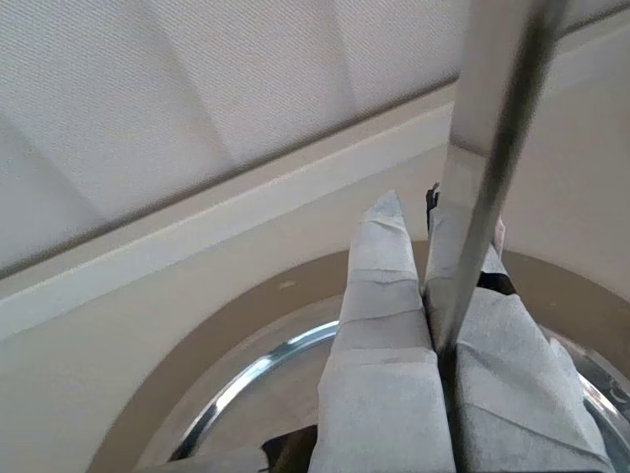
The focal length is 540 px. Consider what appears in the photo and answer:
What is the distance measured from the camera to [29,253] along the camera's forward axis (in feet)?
1.000

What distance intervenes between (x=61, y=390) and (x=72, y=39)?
16.7 cm

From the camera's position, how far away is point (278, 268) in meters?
0.293

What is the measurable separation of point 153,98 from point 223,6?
55mm

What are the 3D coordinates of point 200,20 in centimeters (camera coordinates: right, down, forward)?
(-4.9, -9.4, 24.3)

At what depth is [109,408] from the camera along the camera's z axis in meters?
0.272

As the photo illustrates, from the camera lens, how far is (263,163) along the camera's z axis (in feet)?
1.030

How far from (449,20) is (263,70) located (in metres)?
0.105

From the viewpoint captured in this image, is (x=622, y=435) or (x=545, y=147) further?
(x=545, y=147)

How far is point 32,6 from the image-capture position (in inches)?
8.62

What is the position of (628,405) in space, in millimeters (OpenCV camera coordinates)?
(138, 74, 223)

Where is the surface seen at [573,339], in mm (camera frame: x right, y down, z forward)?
(123, 49, 244)

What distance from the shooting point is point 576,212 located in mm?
279

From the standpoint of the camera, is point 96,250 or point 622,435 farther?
point 96,250

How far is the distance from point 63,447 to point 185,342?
0.234 feet

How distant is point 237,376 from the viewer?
0.851 ft

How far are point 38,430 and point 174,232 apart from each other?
114 mm

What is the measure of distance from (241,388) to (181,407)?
2.8cm

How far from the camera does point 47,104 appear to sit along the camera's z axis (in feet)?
0.821

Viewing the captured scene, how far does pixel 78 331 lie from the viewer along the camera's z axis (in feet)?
0.982
